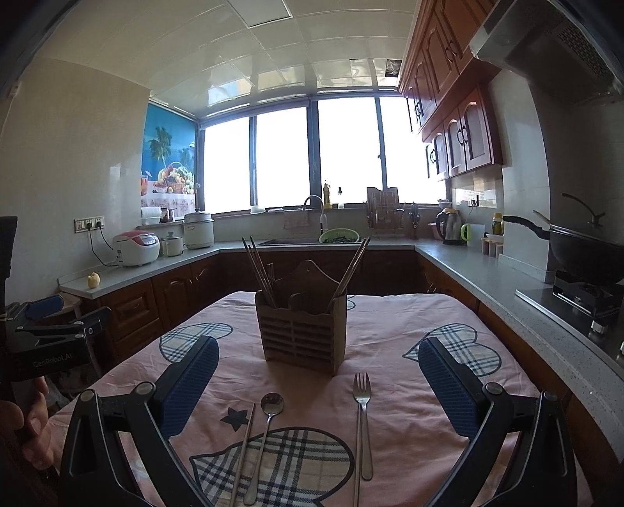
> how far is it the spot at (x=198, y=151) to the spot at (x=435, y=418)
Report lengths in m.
2.98 m
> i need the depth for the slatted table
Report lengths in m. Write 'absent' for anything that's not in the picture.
absent
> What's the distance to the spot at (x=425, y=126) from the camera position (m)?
1.49 m
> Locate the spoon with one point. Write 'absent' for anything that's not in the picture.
(x=265, y=433)
